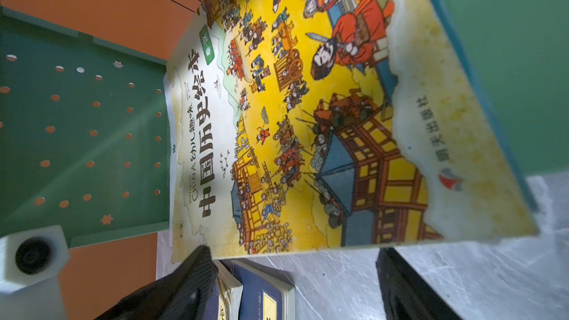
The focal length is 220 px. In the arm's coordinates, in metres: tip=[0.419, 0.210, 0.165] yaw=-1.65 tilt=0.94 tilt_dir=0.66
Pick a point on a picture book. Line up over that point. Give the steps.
Picture book: at (334, 132)
Spot straight below the gripper: (318, 249)
Error right in the image ≈ 0.010 m
Error up in the image ≈ 0.053 m
Image right, in the arm's axes = (cos(yaw), sin(yaw)) = (cos(-1.65), sin(-1.65)) = (-0.079, -0.997)
Image up, in the arm's axes = (-sin(yaw), cos(yaw)) = (0.997, -0.079)
Move = error right × image right + error up × image up = 0.010 × (-0.079, -0.997) + 0.053 × (0.997, -0.079) = (0.052, -0.014) m
New position = tip + move = (0.419, 0.210) + (0.052, -0.014) = (0.471, 0.196) m
Length of the move = √(0.052² + (-0.014)²) = 0.054 m
Lined up before the move (within 0.02 m)? 0.054 ≥ 0.02, so no
